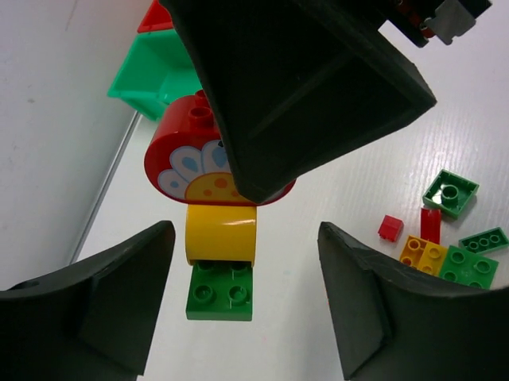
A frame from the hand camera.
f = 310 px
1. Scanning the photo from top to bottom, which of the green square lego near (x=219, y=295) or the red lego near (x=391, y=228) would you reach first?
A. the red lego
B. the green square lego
A. the red lego
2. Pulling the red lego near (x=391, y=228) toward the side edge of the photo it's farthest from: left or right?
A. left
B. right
A. left
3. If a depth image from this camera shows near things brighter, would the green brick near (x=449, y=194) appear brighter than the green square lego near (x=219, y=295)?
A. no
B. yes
A. no
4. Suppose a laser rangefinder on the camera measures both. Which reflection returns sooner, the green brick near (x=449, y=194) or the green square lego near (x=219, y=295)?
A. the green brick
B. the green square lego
B. the green square lego
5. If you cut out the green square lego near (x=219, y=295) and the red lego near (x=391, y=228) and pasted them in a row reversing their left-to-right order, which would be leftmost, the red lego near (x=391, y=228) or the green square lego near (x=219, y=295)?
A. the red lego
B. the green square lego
A. the red lego
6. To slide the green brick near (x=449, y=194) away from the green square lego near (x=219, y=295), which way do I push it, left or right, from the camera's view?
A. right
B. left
A. right
